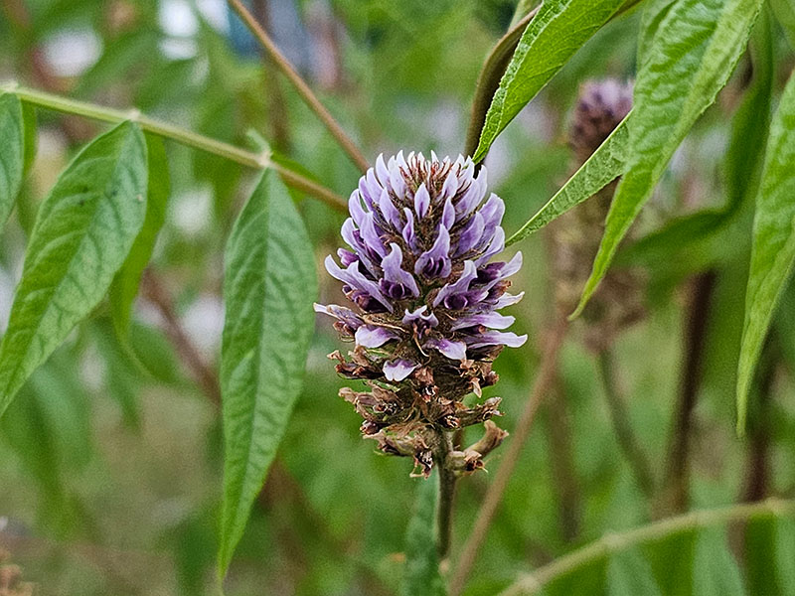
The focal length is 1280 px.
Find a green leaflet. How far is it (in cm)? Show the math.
Position in the image: (260, 344)
Edge pixels: (222, 573), (275, 174)
Apparent span = √((275 − 222)² + (573 − 174)²) = 403 px
Physical span ≈ 5.0 cm
Distance = focal length × physical span / apparent span = 1280 × 5.0 / 403 = 15.9 cm
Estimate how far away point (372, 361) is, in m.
0.145
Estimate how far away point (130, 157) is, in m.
0.166
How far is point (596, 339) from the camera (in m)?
0.237
